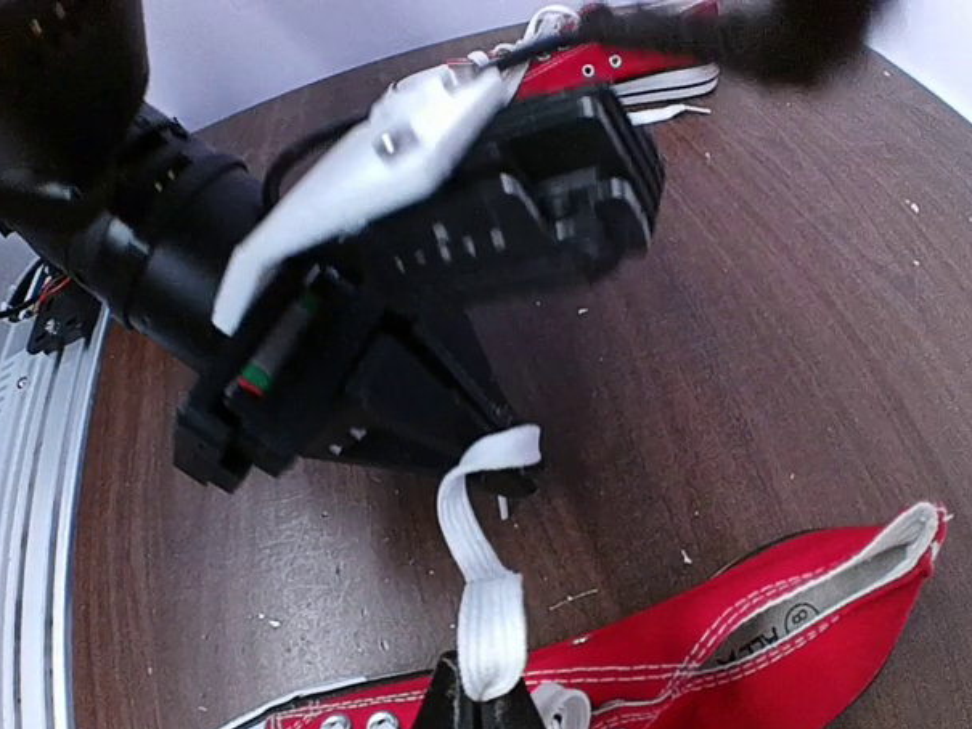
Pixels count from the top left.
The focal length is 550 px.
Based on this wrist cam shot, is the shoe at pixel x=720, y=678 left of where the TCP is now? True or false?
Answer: false
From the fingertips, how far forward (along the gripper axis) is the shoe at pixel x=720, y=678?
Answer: 1.7 cm
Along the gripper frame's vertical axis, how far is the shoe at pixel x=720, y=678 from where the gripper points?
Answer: down: 3.6 cm
